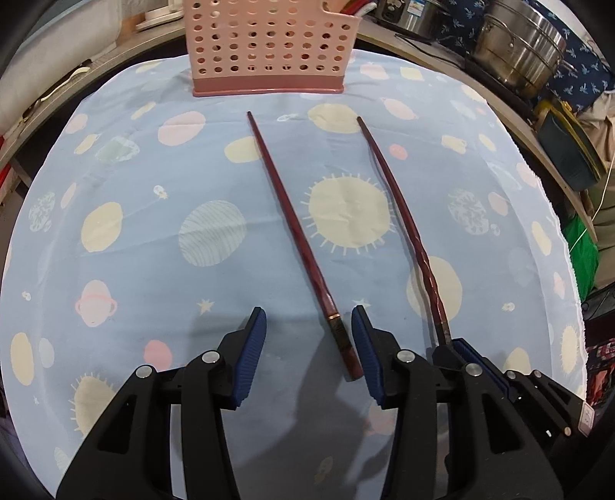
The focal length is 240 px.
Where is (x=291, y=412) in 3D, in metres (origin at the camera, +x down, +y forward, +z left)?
(0.090, 0.108, 0.009)

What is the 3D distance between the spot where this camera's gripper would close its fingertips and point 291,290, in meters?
0.016

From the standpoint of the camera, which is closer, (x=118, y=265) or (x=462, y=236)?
(x=118, y=265)

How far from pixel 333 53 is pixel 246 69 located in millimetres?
98

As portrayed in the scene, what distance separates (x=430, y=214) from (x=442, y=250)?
3.2 centimetres

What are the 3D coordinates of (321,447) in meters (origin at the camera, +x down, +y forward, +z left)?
(0.112, 0.100, -0.008)

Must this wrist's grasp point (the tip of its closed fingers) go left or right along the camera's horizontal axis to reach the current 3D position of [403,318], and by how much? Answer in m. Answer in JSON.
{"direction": "right", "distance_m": 0.061}

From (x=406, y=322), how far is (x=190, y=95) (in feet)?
1.032

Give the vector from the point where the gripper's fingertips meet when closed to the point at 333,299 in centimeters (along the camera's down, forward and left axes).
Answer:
(-0.5, 0.9, -1.6)

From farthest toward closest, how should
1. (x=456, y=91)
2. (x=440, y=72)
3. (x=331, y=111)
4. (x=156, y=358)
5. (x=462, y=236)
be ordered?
(x=440, y=72) > (x=456, y=91) > (x=331, y=111) > (x=462, y=236) > (x=156, y=358)

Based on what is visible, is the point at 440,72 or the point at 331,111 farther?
the point at 440,72

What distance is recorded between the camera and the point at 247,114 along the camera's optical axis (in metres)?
0.202

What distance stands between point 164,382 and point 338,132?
224 millimetres

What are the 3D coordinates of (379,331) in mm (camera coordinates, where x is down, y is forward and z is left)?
(36, 96, -32)

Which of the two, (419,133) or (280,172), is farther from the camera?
(419,133)

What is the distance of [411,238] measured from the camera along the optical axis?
6.41 inches

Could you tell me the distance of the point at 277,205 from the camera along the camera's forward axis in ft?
0.532

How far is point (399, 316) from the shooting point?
0.455ft

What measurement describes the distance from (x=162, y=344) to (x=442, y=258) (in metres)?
0.202

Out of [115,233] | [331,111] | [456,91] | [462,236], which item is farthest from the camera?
[456,91]

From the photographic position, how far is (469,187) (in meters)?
0.195

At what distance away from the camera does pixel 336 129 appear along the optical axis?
0.663ft

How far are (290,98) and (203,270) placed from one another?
0.660 feet

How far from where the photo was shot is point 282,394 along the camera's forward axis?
11.2 cm

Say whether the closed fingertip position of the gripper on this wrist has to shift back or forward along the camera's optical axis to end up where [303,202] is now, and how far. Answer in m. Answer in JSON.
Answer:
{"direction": "forward", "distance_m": 0.035}

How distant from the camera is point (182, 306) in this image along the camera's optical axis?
12.6 centimetres

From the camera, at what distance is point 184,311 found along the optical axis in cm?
12.5
